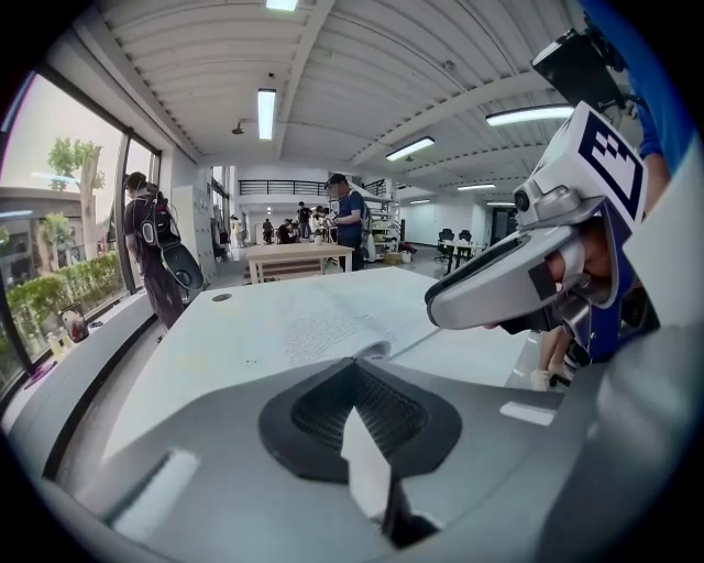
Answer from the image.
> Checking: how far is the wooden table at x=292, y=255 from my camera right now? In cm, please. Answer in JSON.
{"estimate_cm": 141.7}
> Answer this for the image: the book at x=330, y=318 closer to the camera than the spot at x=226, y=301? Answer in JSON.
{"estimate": true}
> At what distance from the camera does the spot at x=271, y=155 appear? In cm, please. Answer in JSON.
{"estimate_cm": 320.7}
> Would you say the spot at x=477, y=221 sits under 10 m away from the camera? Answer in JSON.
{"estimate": true}
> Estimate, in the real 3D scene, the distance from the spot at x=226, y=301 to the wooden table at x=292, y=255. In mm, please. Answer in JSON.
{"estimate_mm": 1083}
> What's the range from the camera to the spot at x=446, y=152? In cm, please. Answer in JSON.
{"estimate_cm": 303.4}
